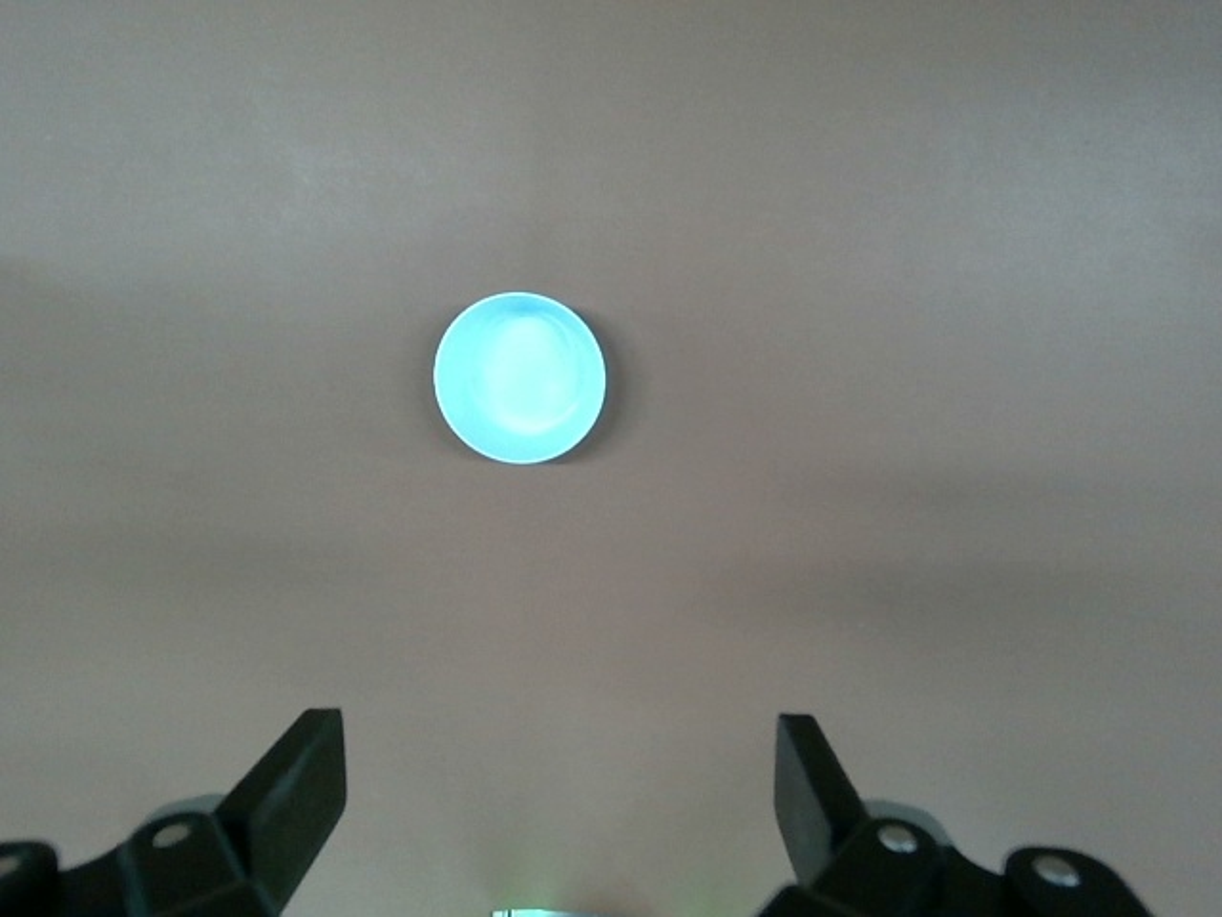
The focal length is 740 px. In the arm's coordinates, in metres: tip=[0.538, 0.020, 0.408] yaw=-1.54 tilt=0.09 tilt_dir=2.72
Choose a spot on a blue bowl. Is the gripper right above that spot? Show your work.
Blue bowl: at (520, 377)
Where the gripper would land: (618, 433)
Gap right in the picture ≈ -0.072 m
Gap up in the picture ≈ 0.043 m
Picture right, in the arm's axes = (cos(yaw), sin(yaw)) = (cos(-1.54), sin(-1.54)) = (0.031, -1.000)
Picture up, in the arm's axes = (-sin(yaw), cos(yaw)) = (1.000, 0.031)
Move = gap right × picture right + gap up × picture up = -0.072 × (0.031, -1.000) + 0.043 × (1.000, 0.031) = (0.041, 0.073) m
New position = tip + move = (0.538, 0.020) + (0.041, 0.073) = (0.579, 0.093) m
Length of the move = √(0.041² + 0.073²) = 0.084 m
Lined up (within 0.02 m)? 0.084 ≥ 0.02, so no
